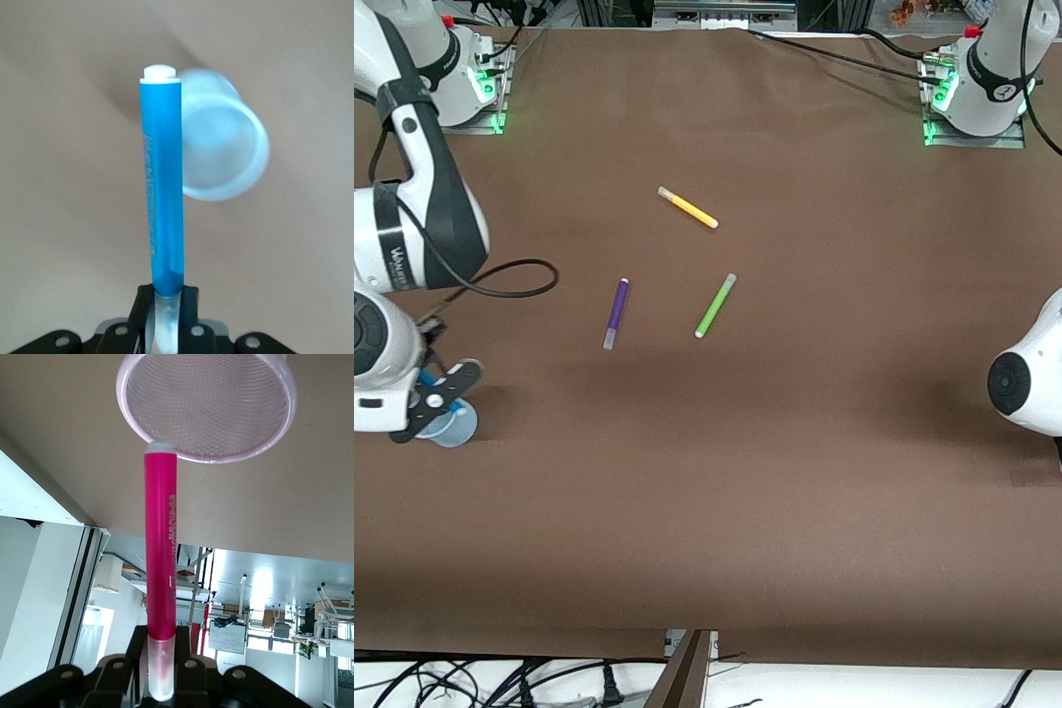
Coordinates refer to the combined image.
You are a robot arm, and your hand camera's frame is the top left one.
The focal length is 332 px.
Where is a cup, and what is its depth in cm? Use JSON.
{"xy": [224, 148], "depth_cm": 33.8}
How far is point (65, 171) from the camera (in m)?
0.372
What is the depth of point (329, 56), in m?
0.324
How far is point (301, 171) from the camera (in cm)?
39.2
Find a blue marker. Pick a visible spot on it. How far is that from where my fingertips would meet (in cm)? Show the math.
Where the fingertips would meet: at (170, 307), depth: about 16.4 cm
Blue marker: at (164, 193), depth: about 12.8 cm
Forward = object depth - fingertip depth = 12.8 - 16.4 = -3.6 cm
Right of the fingertips: about 0.0 cm
Down from the fingertips: about -5.7 cm
Distance = sqrt(forward^2 + right^2 + down^2) = sqrt((-3.6)^2 + 0.0^2 + (-5.7)^2) = 6.7 cm
